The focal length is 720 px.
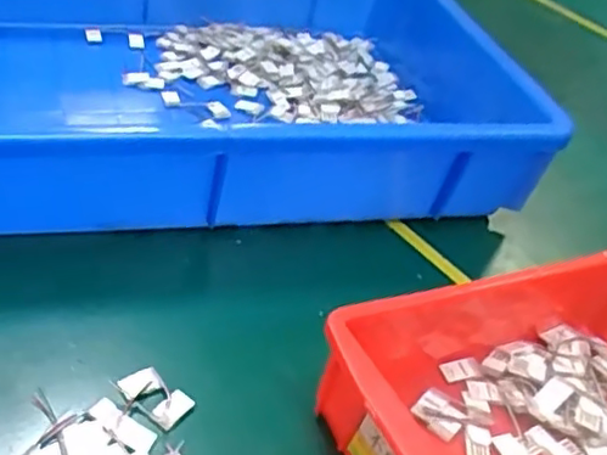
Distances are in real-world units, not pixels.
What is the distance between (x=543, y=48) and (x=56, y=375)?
547mm

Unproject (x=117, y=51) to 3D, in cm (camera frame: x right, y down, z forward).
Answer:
(-14.3, -13.4, 55.0)

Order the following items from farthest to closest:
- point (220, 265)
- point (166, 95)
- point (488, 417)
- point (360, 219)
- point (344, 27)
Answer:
point (344, 27) > point (166, 95) > point (360, 219) > point (220, 265) > point (488, 417)

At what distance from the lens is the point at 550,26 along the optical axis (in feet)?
2.389

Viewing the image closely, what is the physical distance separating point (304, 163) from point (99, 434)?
18.3 cm

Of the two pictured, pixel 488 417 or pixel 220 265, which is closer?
pixel 488 417

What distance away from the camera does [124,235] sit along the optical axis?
40.7cm

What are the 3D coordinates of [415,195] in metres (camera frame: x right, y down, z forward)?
(0.066, -0.018, 0.448)

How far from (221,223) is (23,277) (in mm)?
119

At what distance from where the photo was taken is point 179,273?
0.398m

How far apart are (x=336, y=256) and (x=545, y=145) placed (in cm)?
13.5

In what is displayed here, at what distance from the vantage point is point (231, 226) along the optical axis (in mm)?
431

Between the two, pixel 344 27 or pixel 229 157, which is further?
pixel 344 27

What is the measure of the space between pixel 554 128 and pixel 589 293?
0.099m

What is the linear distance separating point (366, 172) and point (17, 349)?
0.214m

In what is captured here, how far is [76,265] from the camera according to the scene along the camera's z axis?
388 mm

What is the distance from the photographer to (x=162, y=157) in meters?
0.366

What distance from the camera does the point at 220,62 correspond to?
555 mm

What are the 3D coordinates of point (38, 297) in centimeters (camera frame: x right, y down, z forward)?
(-14.0, 3.6, 36.3)

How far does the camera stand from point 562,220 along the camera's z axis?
0.521 meters

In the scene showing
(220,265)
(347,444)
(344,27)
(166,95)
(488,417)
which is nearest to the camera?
(347,444)

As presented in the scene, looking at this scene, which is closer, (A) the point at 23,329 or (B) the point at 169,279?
(A) the point at 23,329

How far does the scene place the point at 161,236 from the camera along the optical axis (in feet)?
1.367
